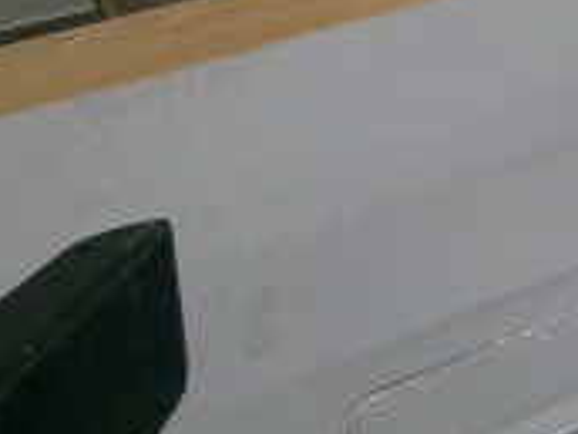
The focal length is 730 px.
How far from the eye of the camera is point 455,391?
0.256 meters

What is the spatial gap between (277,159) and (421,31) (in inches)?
4.70

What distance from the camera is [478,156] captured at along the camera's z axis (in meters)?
0.330

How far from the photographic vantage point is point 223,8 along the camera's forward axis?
469 mm

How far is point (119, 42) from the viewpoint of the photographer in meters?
0.452

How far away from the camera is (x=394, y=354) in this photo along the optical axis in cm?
27.1

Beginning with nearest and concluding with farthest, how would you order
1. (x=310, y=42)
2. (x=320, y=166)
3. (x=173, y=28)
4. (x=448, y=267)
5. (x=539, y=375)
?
(x=539, y=375) < (x=448, y=267) < (x=320, y=166) < (x=310, y=42) < (x=173, y=28)

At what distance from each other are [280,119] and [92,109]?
9.6 cm

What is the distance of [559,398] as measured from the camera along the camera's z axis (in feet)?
0.809

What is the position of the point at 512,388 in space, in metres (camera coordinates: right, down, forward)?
(0.080, 0.062, 0.253)

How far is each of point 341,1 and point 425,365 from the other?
0.272 m

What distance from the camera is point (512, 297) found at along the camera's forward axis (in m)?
0.277

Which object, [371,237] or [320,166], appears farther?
[320,166]

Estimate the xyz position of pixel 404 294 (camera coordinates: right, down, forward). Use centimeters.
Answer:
(4.6, 3.1, 28.8)

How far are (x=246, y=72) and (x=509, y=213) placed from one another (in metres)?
0.164

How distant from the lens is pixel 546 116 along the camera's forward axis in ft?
1.117

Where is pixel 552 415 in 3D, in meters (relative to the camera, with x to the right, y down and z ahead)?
(0.091, 0.070, 0.243)

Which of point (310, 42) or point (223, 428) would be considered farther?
point (310, 42)

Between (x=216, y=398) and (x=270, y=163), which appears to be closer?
(x=216, y=398)

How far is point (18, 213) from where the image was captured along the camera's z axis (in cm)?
35.1

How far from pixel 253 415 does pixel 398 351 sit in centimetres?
5.6

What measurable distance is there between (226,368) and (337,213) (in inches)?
3.25

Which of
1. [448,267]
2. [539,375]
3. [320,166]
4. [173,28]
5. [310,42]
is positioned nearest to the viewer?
[539,375]
